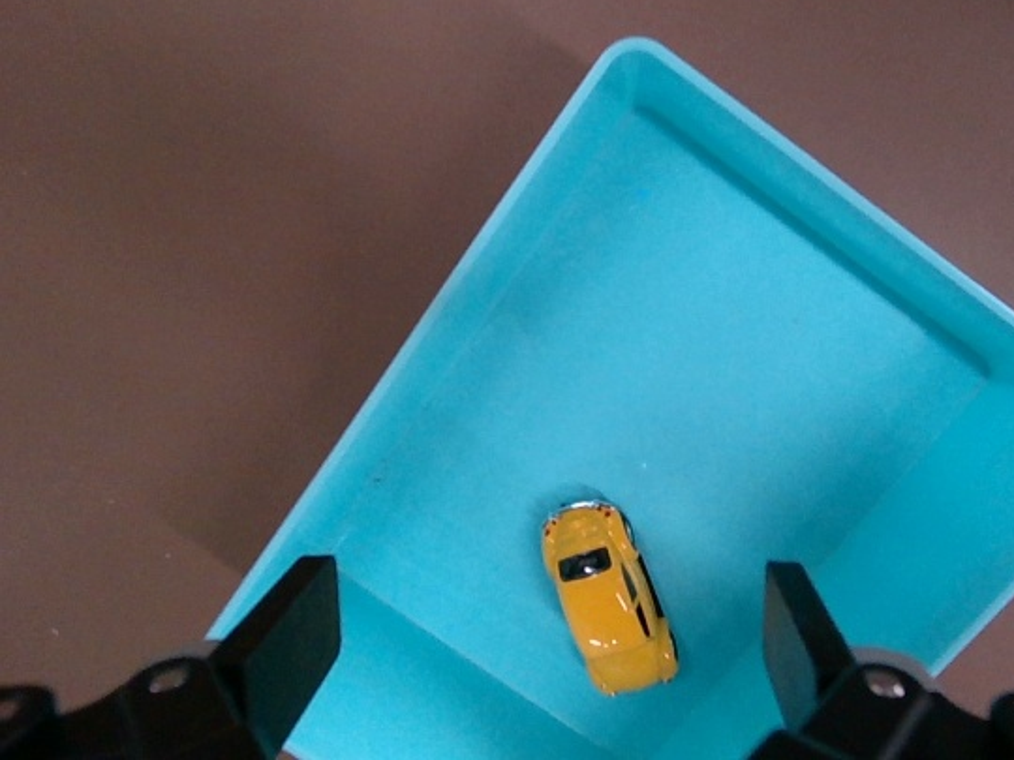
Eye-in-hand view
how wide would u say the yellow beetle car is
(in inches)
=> About 1.8 inches.
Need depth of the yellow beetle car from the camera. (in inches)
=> About 14.1 inches.
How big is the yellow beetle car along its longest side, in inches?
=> About 4.0 inches.
